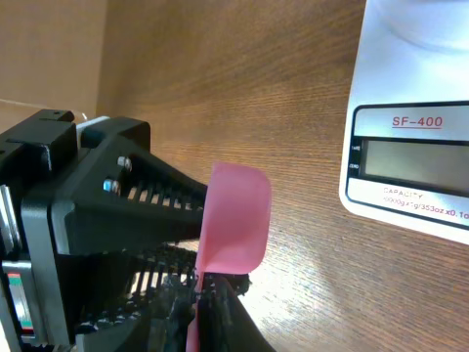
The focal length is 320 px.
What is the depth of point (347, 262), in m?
0.20
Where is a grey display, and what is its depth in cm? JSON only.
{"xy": [436, 165], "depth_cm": 14.9}
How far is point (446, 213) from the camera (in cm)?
14.6
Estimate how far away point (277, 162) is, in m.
0.26
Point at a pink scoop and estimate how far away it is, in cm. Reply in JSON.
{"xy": [236, 209], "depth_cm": 10.6}
